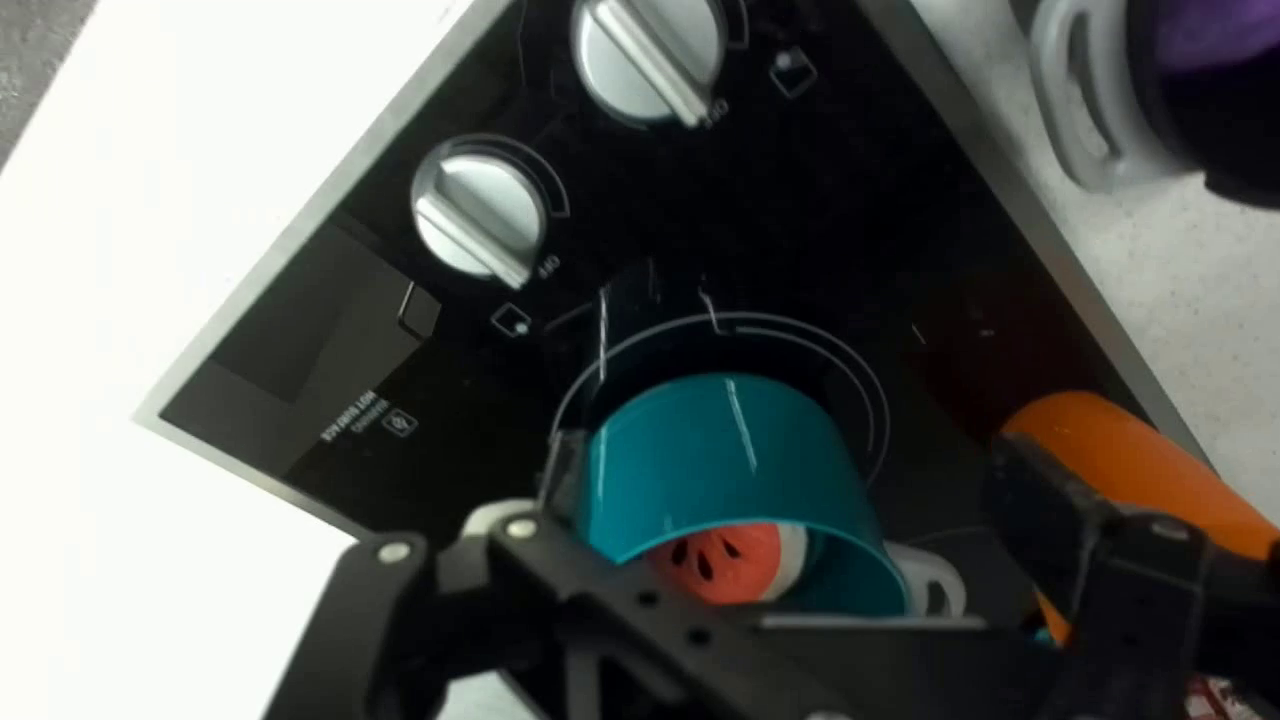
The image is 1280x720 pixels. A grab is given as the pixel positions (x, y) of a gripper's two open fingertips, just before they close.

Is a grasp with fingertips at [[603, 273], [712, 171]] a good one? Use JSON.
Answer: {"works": false, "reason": "misses"}

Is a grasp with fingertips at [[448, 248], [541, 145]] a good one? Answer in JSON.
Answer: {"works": true}

